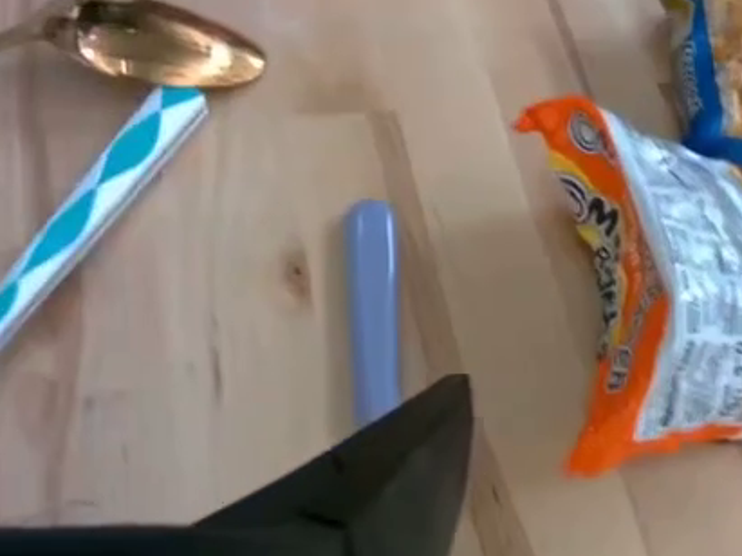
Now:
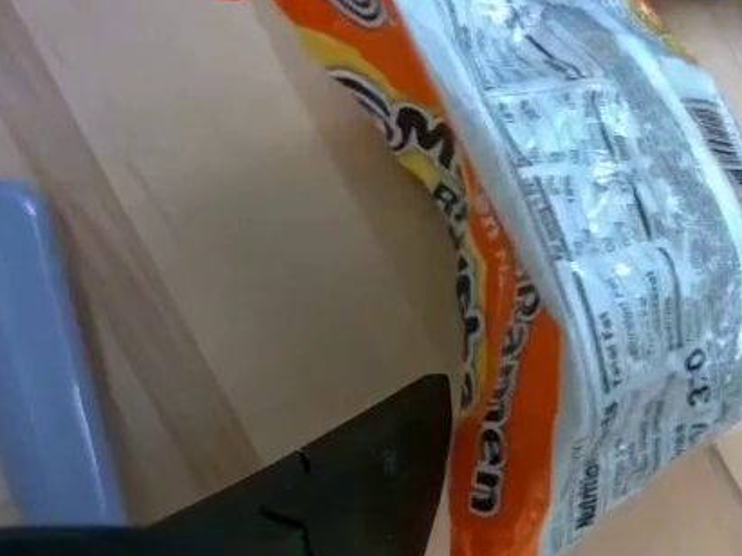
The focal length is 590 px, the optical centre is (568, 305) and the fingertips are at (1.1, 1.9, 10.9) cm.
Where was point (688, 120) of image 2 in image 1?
out of view
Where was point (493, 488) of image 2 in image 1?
[621, 378]
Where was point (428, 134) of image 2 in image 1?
[603, 215]
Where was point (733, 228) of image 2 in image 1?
out of view
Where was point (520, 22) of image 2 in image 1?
[666, 162]
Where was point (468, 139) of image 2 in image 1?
[637, 201]
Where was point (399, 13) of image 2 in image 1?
[613, 143]
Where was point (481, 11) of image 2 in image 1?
[648, 154]
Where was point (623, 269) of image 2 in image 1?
[707, 279]
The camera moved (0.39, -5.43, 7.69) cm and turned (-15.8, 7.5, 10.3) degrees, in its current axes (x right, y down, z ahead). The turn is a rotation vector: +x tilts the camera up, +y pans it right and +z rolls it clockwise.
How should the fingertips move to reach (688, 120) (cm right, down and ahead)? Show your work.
Same point in image 1: out of view, so can't triangulate
Depth by eye ~ 12.4 cm
Right of the camera = (x - centre x) * depth / focal length = (688 - 568) * 12.4 / 590 = 2.5 cm
Down from the camera = (y - centre y) * depth / focal length = (120 - 305) * 12.4 / 590 = -3.9 cm
From the fingertips = (right, down, depth) - fingertips = (2.5, -3.9, 12.4) - (1.1, 1.9, 10.9) = (1.4, -5.8, 1.5) cm
Would the fingertips close on that exact spot? no
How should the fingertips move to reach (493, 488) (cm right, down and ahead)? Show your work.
Same point in image 1: (621, 378)
Lens distortion: small
Corrected for the turn = (621, 378) rotated by (15.8, -7.5, -10.3) degrees = (541, 211)
Parallax in y = 211 - 488 = -277 px
Pixels from centre = 211 - 305 = -94 px
Depth = (focal length * move down - pixels from centre * move ahead) / parallax = (590 * (-5.43) - (-94) * 7.69) / (-277) = (-3203.7 - (-722.86)) / (-277) = -2480.84 / (-277) = 9.0 cm
Right of the camera = (x - centre x) * depth / focal length = (493 - 568) * 9.0 / 590 = -1.1 cm
Down from the camera = (y - centre y) * depth / focal length = (488 - 305) * 9.0 / 590 = 2.8 cm
From the fingertips = (right, down, depth) - fingertips = (-1.1, 2.8, 9.0) - (1.1, 1.9, 10.9) = (-2.2, 0.9, -1.9) cm
Would the fingertips close on that exact spot? maybe
